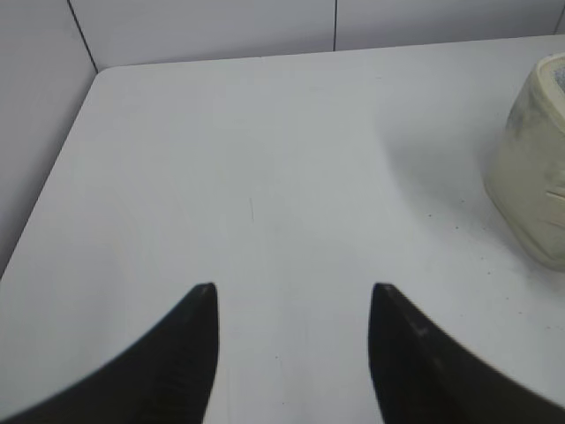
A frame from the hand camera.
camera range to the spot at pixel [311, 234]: 450 mm
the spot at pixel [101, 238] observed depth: 463 mm
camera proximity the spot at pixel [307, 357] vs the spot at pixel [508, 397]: The spot at pixel [508, 397]
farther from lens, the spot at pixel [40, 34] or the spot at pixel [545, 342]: The spot at pixel [40, 34]
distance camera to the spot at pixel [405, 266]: 417 mm
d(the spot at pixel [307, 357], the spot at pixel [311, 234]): 130 mm
